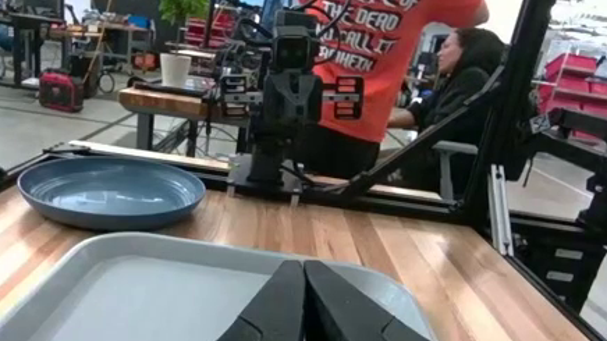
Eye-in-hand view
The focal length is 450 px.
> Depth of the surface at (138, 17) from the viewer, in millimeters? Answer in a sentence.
The depth of the surface at (138, 17) is 5264 mm.
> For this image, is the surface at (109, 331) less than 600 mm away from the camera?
Yes.
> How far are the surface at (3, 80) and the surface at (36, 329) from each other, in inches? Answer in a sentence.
The actual distance between the surface at (3, 80) and the surface at (36, 329) is close to 233.0 in.
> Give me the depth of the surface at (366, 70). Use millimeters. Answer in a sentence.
The distance from the camera to the surface at (366, 70) is 1143 mm.
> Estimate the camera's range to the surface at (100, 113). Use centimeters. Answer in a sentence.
From the viewpoint of this photo, the surface at (100, 113) is 473.0 cm away.
